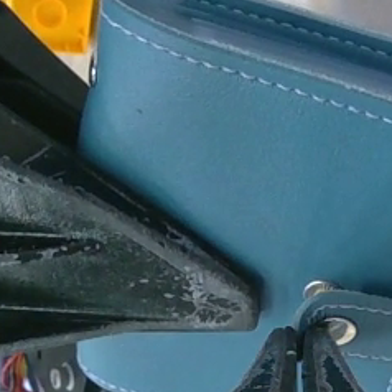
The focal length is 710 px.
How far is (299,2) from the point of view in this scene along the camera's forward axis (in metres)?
0.196

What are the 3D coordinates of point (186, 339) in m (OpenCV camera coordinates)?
(-0.002, 0.032, 0.158)

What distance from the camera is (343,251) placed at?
0.132 meters

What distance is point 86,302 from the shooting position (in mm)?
151

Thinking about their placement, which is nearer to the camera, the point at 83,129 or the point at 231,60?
the point at 231,60

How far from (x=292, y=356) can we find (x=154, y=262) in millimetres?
33

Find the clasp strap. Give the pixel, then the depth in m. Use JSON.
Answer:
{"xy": [384, 323], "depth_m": 0.135}

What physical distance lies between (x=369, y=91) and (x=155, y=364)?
0.084m

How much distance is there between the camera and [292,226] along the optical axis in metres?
0.132

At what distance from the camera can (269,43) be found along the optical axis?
0.122m

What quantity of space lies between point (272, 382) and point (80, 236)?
5.1cm

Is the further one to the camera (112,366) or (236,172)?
(112,366)

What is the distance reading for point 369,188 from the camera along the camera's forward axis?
0.122 metres

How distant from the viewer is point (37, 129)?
13.9cm

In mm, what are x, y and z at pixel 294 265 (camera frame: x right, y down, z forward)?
(19, 14, 138)

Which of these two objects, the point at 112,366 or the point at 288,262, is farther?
the point at 112,366

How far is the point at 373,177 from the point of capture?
0.395ft
